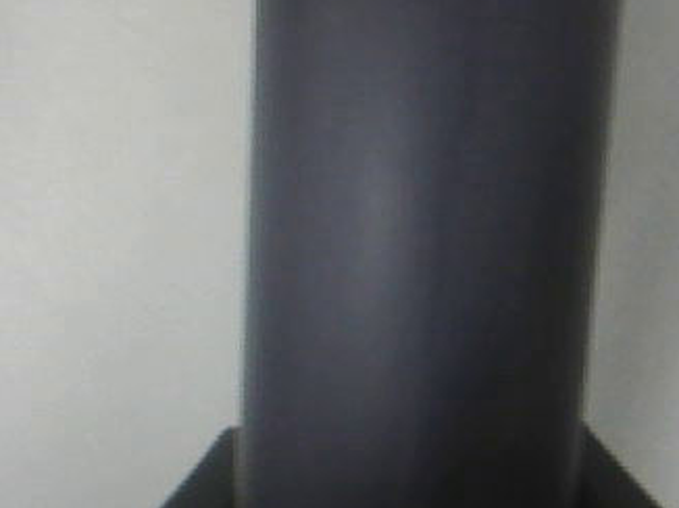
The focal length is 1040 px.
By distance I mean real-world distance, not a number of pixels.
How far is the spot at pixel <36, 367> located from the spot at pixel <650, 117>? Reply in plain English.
Estimated: 19.1 cm.
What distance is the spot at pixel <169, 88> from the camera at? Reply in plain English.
The camera is 29.0 cm from the spot at pixel <169, 88>.
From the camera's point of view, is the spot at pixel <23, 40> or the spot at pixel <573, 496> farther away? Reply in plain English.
That would be the spot at pixel <23, 40>.
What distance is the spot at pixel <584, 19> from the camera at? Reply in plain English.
Close to 8.4 cm.
